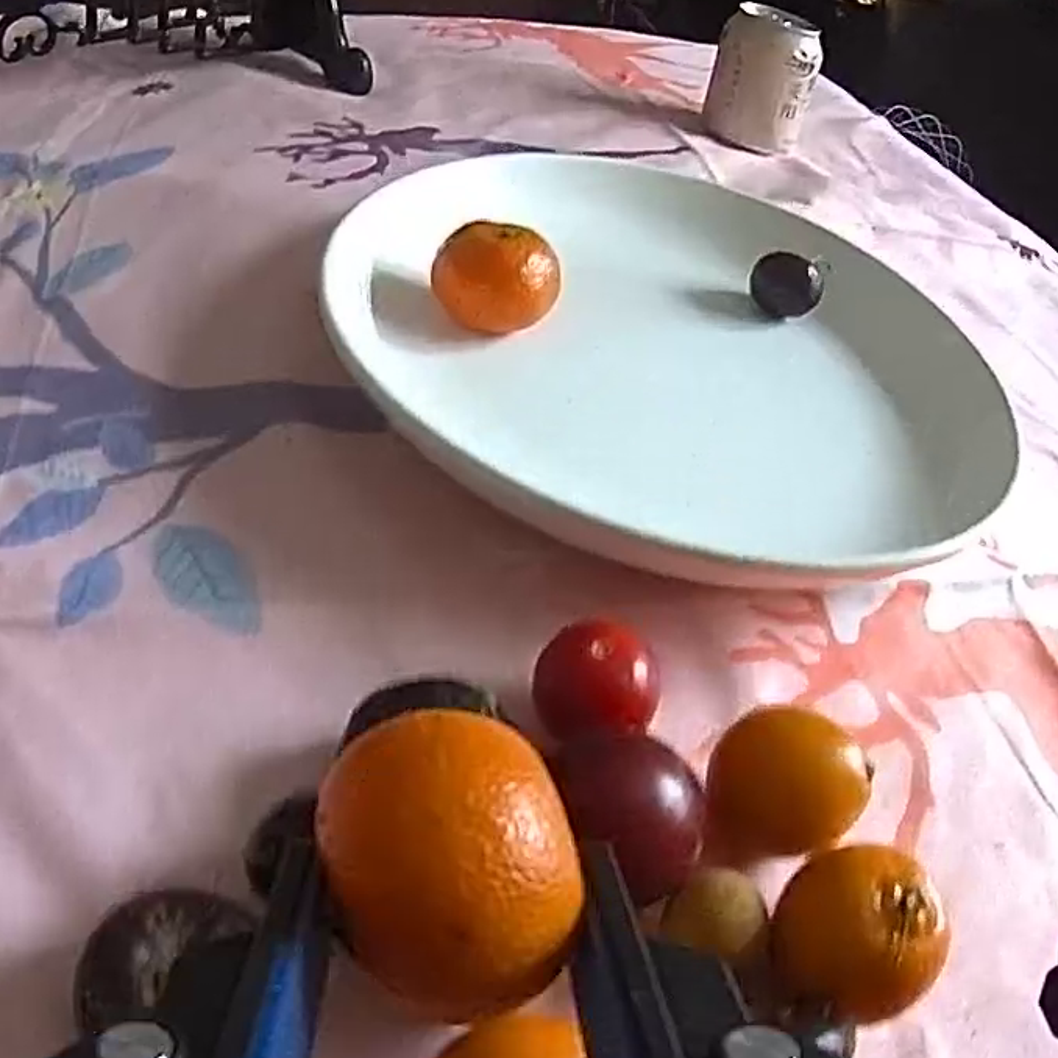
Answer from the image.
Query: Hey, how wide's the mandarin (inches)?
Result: 1.8
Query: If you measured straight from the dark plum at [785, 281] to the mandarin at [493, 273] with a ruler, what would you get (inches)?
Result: 5.2
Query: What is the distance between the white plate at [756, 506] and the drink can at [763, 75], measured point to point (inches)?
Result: 14.6
